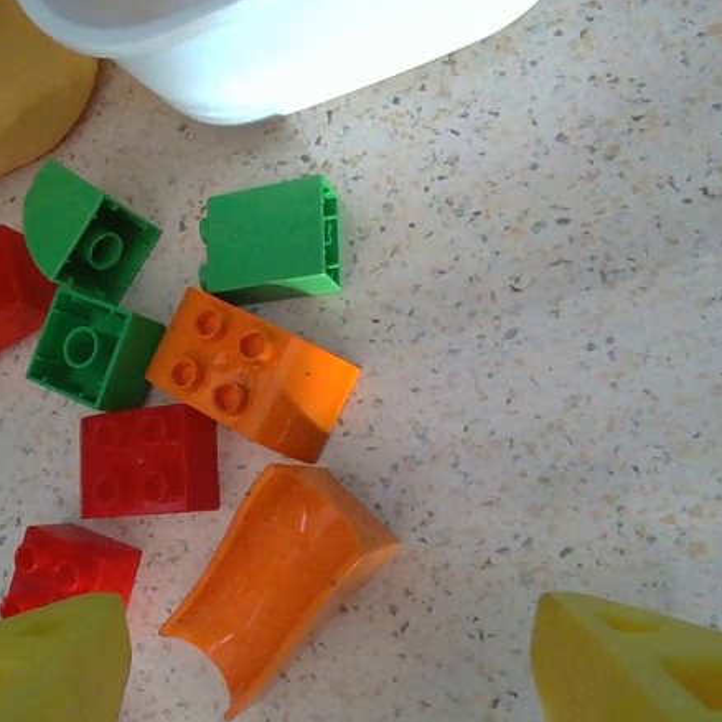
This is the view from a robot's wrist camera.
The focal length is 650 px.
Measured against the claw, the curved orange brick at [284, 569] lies left.
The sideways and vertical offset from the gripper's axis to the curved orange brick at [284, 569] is 0.4 inches left and 1.6 inches down.
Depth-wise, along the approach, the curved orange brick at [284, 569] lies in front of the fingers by 2.3 inches.
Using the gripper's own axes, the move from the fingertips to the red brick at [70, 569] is 3.0 inches left, 2.4 inches down and 3.1 inches forward.
